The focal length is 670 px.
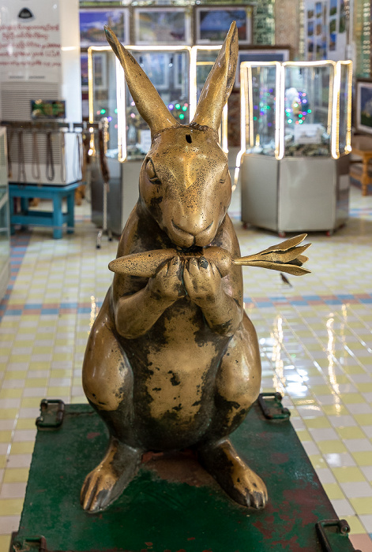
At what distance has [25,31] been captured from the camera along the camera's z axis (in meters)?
6.70

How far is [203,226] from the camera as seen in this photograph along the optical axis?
4.91ft

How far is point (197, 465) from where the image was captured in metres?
2.13

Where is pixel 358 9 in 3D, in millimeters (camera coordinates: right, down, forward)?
(2540, -3932, 9828)

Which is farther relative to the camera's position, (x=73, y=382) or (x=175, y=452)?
(x=73, y=382)

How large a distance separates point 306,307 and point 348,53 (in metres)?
6.61

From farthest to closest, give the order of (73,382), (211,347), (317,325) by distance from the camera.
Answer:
(317,325) → (73,382) → (211,347)

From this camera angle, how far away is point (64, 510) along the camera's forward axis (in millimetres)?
1922

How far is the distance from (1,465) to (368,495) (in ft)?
5.23

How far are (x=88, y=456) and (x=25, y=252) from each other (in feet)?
14.9

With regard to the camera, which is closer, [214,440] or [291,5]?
[214,440]

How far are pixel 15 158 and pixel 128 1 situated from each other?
20.3 ft

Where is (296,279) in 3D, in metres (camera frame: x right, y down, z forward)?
(0.95, 0.03, 5.71)

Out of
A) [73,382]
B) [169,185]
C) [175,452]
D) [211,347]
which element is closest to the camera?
[169,185]

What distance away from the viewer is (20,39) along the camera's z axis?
6.72 m

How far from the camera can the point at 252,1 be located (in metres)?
12.1

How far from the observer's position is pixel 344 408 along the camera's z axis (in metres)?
3.48

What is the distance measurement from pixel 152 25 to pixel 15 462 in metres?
10.6

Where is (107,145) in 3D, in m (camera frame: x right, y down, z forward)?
(-0.83, -1.38, 7.04)

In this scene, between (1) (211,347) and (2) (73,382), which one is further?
(2) (73,382)

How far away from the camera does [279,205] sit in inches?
276

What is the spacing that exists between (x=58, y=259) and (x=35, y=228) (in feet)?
4.86

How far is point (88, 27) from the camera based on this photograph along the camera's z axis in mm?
11945
